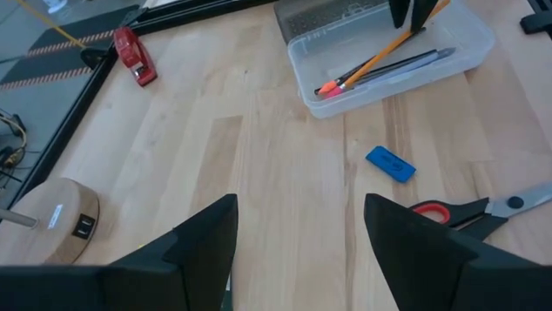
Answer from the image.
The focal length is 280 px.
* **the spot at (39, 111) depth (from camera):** 2.449 m.
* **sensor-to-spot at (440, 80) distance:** 0.331 m.
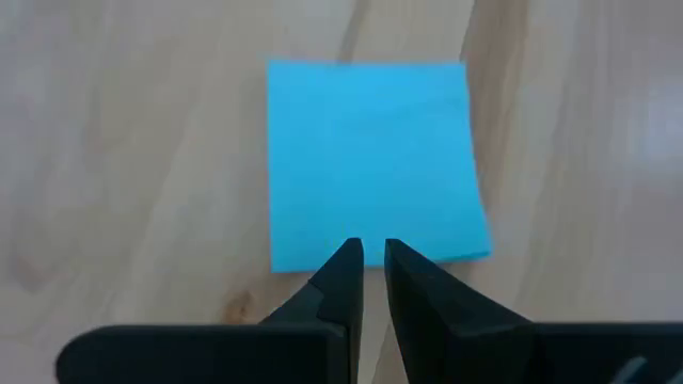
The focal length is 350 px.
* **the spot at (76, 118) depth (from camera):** 0.126 m.
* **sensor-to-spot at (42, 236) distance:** 0.121 m.
